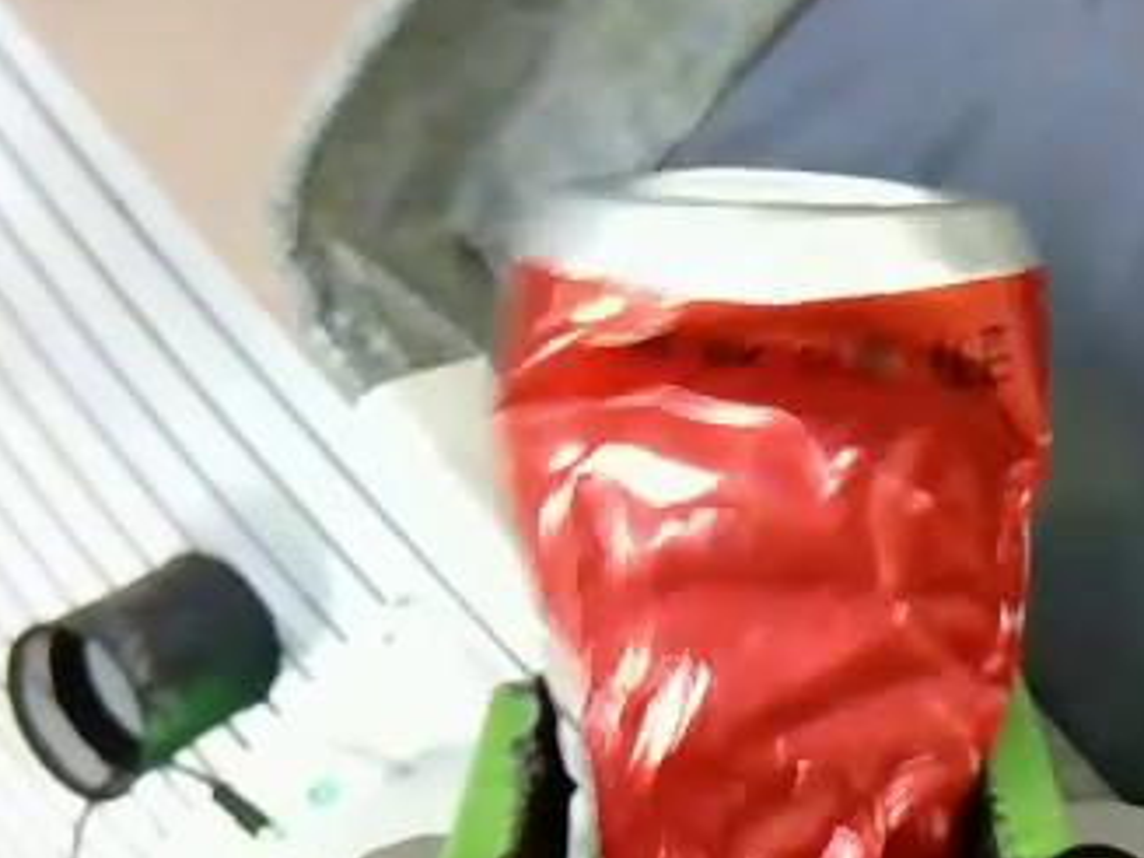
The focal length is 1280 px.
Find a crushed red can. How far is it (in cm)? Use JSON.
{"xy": [774, 414], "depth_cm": 11.2}
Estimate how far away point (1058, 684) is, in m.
0.308
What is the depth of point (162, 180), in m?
0.353
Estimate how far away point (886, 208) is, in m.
0.114
